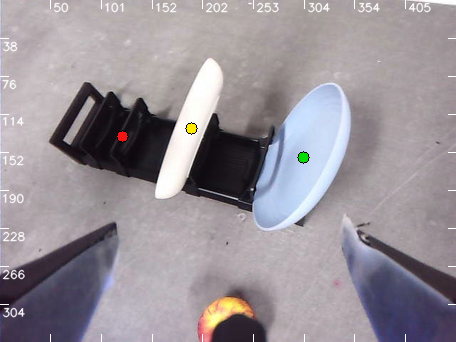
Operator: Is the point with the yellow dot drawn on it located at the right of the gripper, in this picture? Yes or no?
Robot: no
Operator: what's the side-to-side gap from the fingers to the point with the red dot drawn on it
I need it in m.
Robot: left by 0.18 metres
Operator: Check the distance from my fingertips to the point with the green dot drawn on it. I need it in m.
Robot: about 0.32 metres
